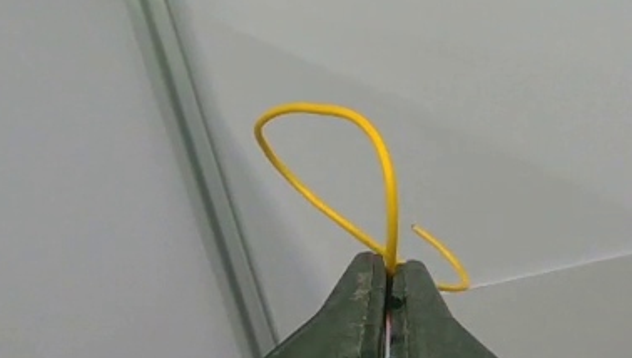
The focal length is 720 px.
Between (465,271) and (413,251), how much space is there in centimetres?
5.1

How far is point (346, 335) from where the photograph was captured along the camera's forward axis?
10.0cm

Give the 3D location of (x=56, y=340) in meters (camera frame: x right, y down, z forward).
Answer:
(-0.154, 0.097, 0.451)

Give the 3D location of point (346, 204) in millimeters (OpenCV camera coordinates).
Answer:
(30, 24, 664)

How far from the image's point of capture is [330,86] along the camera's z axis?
0.65 m

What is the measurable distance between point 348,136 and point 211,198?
136mm

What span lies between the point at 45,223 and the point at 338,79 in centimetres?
28.2

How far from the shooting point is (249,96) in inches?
26.37

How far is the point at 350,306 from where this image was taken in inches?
4.42

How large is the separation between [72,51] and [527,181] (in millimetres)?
383

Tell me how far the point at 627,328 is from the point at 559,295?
0.07 m

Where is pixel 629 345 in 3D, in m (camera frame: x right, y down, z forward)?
(0.282, 0.150, 0.620)

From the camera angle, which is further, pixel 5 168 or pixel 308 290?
pixel 308 290

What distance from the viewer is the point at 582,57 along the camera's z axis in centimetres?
59.2

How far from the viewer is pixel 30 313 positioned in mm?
437

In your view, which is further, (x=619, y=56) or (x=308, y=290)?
(x=308, y=290)

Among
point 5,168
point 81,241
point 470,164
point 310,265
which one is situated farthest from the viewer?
point 310,265

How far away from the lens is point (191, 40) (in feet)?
2.21

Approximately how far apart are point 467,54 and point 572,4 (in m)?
0.10

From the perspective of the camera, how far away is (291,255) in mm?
684

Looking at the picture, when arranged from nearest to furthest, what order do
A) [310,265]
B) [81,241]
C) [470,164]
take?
[81,241] < [470,164] < [310,265]

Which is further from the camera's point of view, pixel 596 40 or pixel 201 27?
pixel 201 27

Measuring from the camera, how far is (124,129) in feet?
1.95
